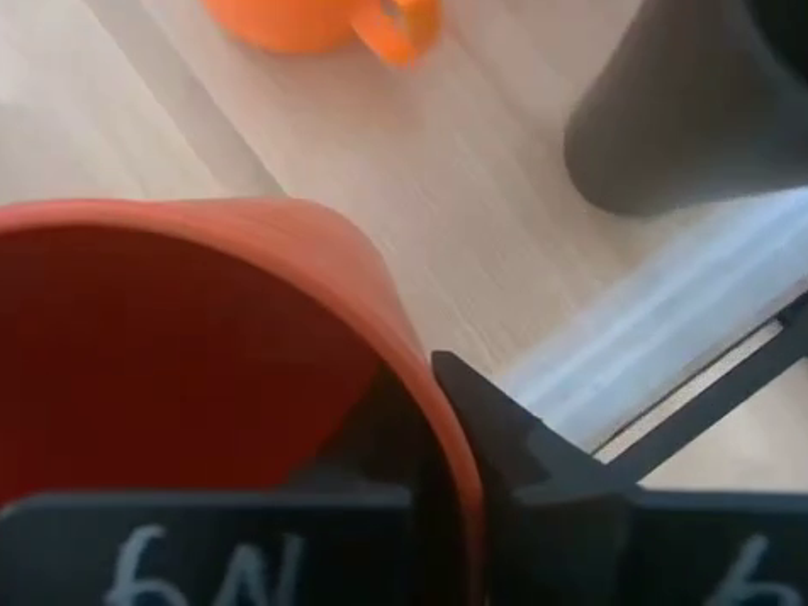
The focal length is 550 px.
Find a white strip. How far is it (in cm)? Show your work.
Location: (710, 318)
Edge pixels: (669, 244), (739, 339)
Size in the image = sqrt((739 - 669)**2 + (339 - 244)**2) = 118 px
Actual size ~ 4.9 cm
Distance = focal length * actual size / size in the image = 550 * 4.9 / 118 = 22.8 cm
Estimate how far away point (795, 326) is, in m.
0.193
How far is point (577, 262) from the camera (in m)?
0.232
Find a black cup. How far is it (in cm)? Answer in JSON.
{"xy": [701, 101], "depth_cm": 12.5}
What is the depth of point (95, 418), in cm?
12.8
